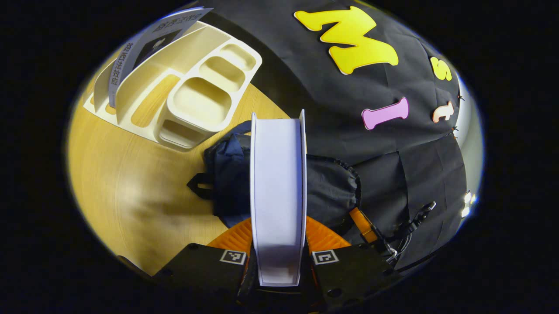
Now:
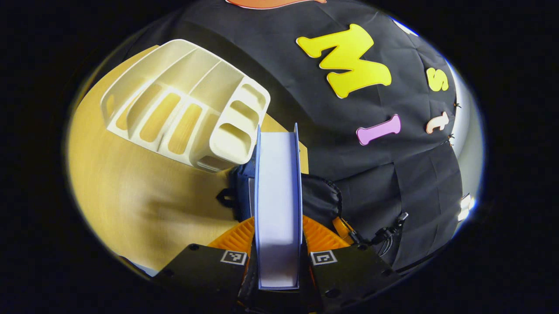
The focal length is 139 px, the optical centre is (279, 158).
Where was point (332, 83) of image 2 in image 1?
[335, 58]
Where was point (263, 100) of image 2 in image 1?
[253, 62]
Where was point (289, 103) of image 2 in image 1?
[285, 77]
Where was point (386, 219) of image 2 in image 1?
[391, 213]
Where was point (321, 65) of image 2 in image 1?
[322, 38]
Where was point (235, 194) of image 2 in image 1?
[212, 182]
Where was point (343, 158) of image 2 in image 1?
[346, 145]
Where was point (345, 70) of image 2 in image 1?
[349, 45]
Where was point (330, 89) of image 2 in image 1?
[333, 64]
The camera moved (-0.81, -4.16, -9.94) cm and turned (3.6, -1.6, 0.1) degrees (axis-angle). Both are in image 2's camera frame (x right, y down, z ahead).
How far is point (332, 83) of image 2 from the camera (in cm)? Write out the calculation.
Match in image 1: (335, 58)
Lens distortion: too large to triangulate
Estimated depth ≈ 42.7 cm
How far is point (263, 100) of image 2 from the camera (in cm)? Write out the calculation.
Match in image 1: (253, 62)
Lens distortion: too large to triangulate
Estimated depth ≈ 33.3 cm
